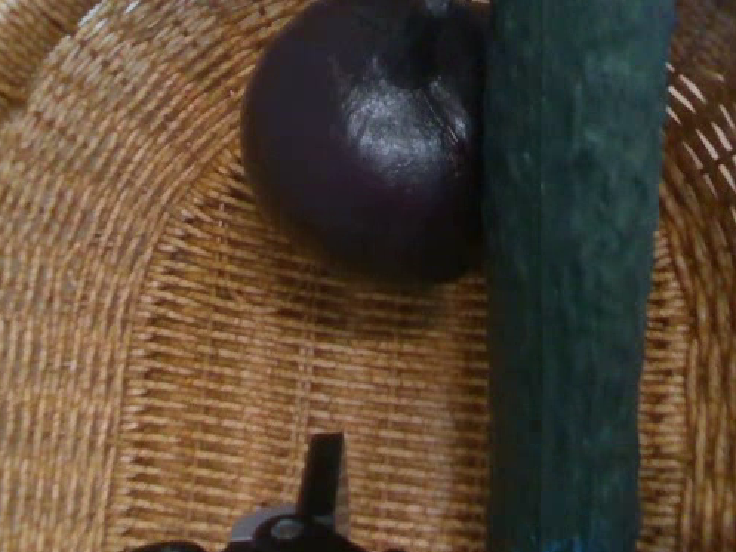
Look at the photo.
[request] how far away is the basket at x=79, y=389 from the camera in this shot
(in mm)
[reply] roughly 268mm
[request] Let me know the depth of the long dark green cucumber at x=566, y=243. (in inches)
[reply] roughly 7.3in
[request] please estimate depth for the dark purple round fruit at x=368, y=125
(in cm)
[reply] roughly 20.7cm
